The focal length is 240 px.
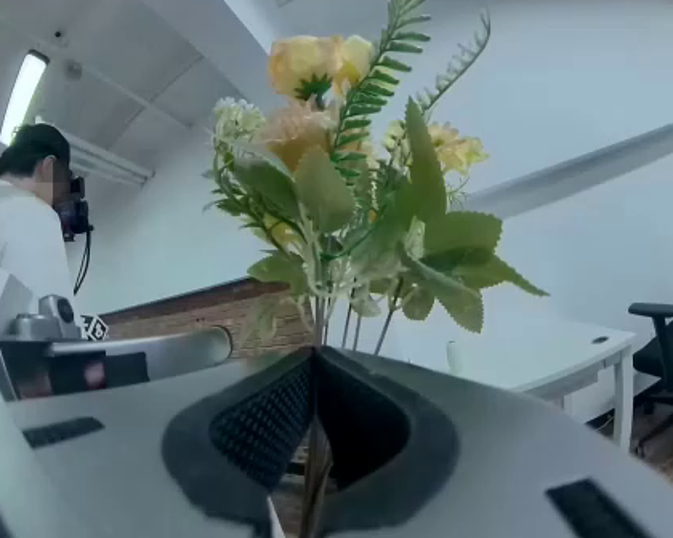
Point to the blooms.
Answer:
(295, 130)

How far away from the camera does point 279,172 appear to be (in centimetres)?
10.2

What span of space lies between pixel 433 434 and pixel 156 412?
0.070 meters

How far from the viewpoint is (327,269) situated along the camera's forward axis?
11.5 centimetres

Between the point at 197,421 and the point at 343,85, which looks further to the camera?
the point at 343,85

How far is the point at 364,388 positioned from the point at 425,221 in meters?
0.077

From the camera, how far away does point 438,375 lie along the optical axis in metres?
0.080

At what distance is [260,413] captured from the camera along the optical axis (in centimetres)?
6.9

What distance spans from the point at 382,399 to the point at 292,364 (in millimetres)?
36

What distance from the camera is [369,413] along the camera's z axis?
0.075 m

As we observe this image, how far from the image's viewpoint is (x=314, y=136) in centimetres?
10.3

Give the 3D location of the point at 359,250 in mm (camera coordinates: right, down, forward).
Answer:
(11, -9, 113)

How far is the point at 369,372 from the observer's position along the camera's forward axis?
0.084 meters

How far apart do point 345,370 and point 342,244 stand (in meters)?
0.055

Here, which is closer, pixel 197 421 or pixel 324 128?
pixel 197 421

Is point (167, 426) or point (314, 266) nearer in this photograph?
point (167, 426)

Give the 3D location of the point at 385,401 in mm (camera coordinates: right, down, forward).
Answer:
(15, 39, 69)

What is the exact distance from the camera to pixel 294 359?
0.094 m
